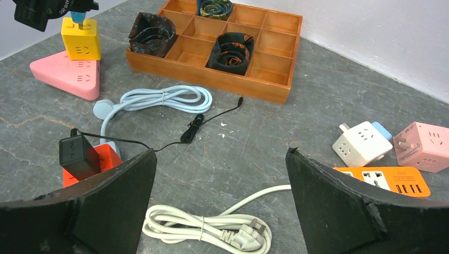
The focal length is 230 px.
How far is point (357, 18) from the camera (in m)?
0.515
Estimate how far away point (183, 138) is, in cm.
41.0
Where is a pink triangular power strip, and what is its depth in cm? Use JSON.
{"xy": [70, 75], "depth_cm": 44.6}
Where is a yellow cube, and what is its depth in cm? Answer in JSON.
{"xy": [81, 39], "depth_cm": 43.6}
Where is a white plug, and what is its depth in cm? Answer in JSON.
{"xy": [362, 145], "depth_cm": 35.5}
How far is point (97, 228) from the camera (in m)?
0.080
